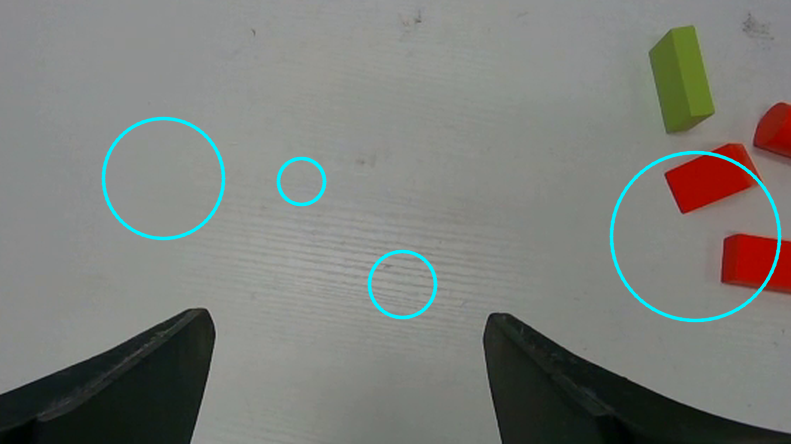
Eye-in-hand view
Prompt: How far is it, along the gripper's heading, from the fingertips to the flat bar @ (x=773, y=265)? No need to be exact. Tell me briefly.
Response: It's 0.10m.

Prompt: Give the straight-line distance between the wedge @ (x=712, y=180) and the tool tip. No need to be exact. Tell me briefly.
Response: I estimate 0.24m.

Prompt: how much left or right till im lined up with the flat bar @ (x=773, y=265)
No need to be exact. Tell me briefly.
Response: That's 0.21m right.

